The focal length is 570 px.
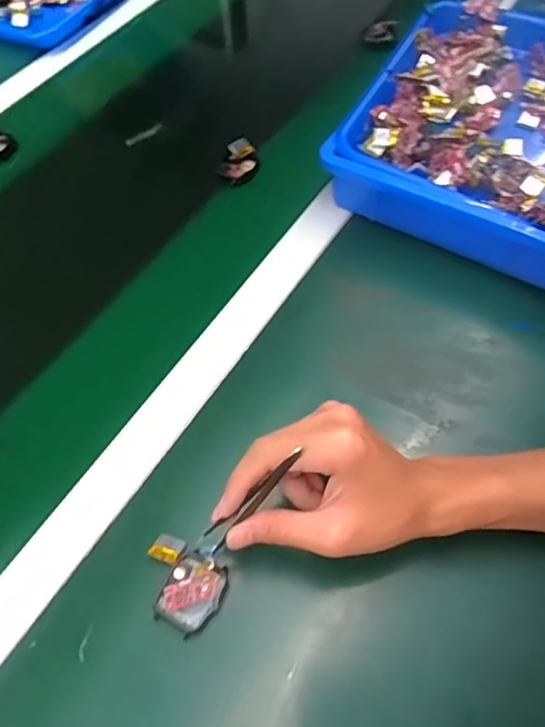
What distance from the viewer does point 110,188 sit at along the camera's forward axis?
1.328 m

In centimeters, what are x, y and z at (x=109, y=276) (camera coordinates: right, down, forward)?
(-41.8, -22.3, 144.8)

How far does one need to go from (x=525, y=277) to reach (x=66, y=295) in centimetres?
119.5

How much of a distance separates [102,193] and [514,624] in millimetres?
1247

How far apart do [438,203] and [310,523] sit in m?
0.291

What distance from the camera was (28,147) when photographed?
0.658 m

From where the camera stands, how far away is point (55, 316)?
1.435 m

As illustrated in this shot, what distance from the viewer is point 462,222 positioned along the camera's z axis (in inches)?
18.56

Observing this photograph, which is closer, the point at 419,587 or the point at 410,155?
the point at 419,587

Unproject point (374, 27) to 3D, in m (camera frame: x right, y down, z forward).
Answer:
(0.128, -0.421, 0.708)

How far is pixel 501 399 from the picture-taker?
43.9 centimetres

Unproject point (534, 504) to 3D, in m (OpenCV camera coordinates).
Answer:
(0.162, 0.087, 0.349)

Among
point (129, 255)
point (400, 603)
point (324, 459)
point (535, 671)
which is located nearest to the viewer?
point (324, 459)

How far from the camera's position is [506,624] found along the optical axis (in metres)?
0.374

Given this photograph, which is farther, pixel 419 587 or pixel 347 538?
pixel 419 587

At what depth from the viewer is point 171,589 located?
0.364 metres

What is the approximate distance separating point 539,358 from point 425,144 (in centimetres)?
20.9

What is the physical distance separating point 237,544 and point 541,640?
207 millimetres

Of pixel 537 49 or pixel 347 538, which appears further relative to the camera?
pixel 537 49

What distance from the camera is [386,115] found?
1.701 ft

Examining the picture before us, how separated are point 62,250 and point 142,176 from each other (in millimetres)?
265

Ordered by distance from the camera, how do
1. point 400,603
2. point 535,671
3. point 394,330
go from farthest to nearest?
point 394,330 → point 400,603 → point 535,671

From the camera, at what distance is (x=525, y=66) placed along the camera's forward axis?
0.553 metres
